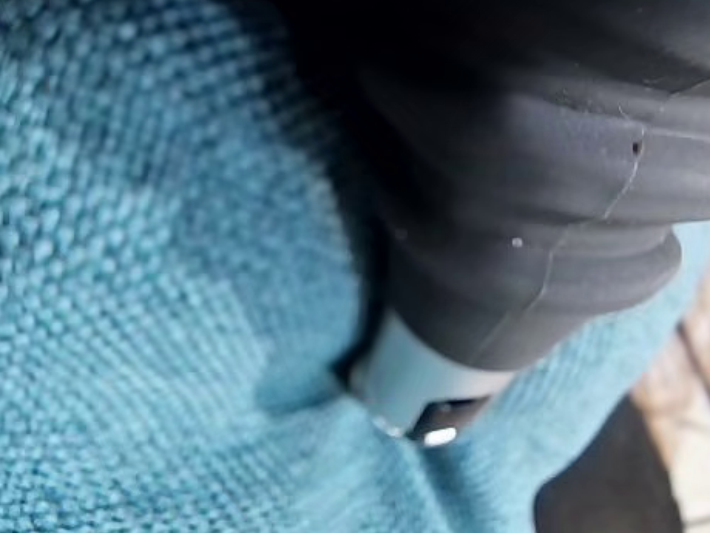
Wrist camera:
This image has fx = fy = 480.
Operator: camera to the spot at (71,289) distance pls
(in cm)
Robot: 7.1 cm
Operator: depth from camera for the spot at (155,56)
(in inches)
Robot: 2.7 in
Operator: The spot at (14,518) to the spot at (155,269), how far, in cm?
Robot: 4.6 cm
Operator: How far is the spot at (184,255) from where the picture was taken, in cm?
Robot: 7.4 cm
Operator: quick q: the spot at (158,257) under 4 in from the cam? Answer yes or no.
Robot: Yes
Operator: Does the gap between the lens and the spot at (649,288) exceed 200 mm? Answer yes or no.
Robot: No
